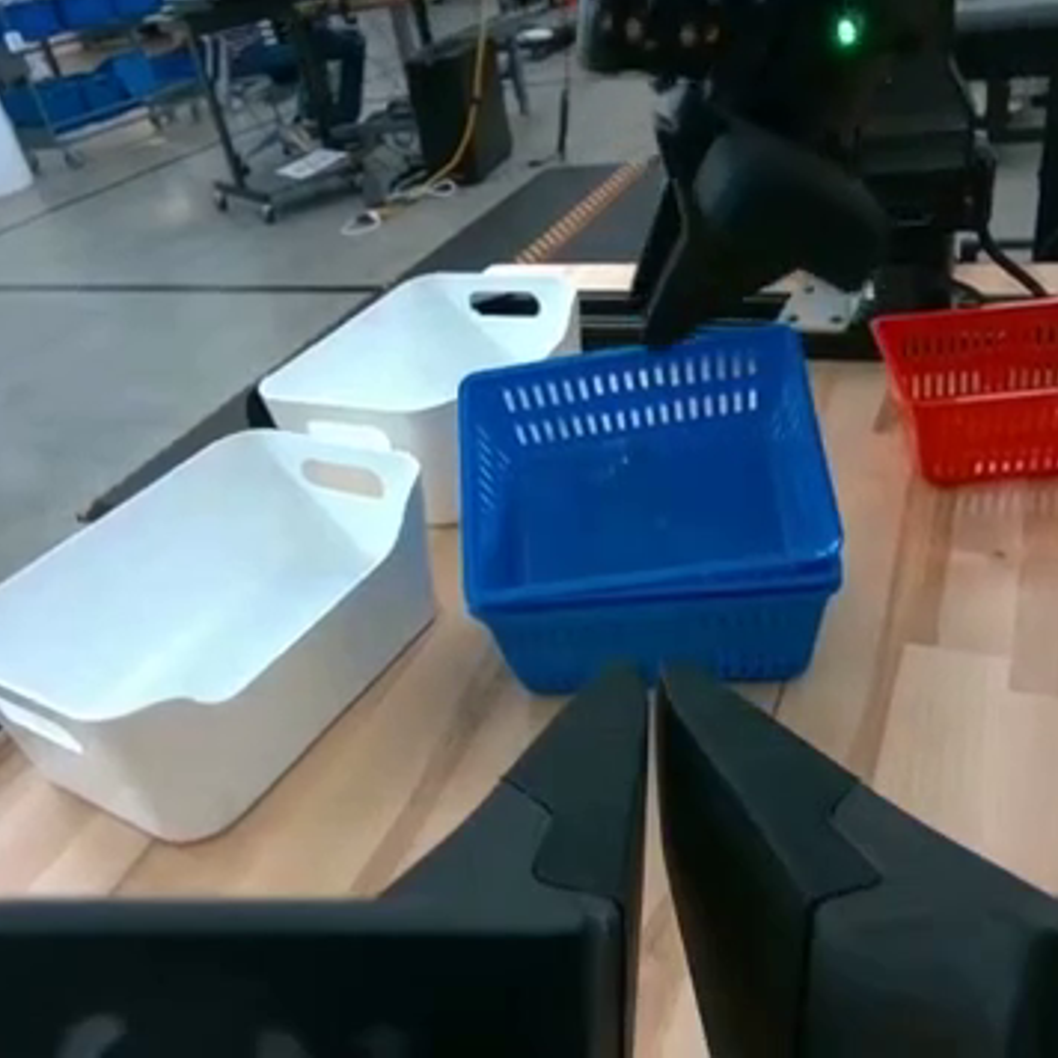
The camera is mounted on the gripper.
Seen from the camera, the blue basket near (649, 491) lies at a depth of 0.461 m.
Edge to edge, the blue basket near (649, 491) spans 0.153 m.
